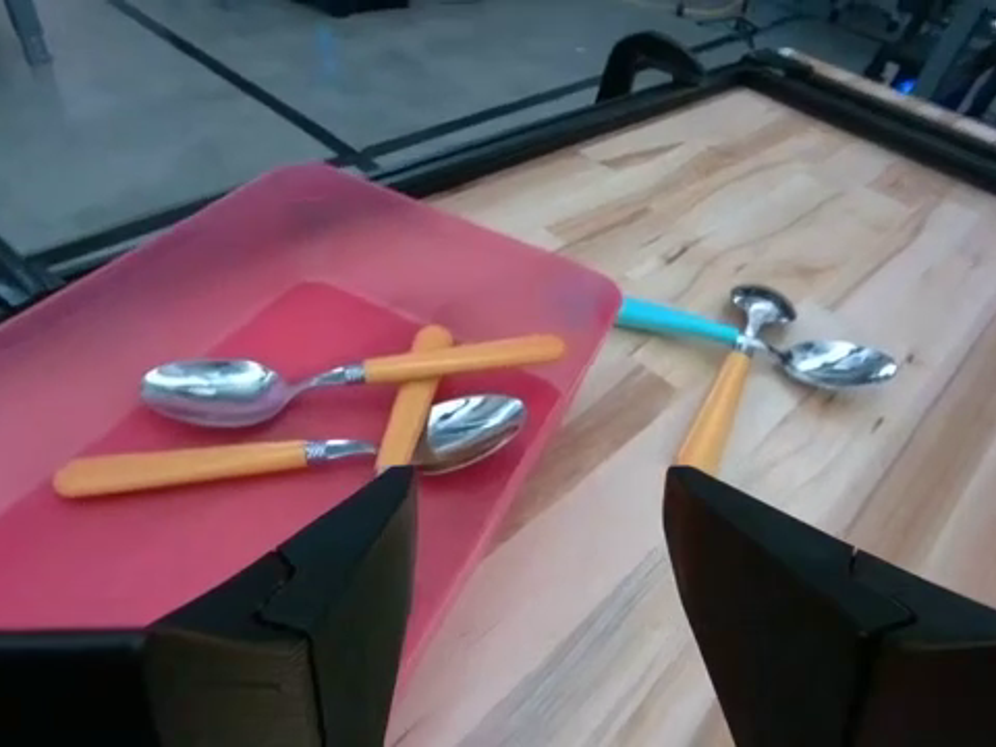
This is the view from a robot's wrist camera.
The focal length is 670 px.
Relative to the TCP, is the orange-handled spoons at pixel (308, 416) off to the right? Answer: No
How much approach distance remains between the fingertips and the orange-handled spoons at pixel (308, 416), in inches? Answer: 7.4 inches
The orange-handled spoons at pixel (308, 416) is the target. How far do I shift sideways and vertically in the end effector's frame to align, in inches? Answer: 3.5 inches left and 2.6 inches down
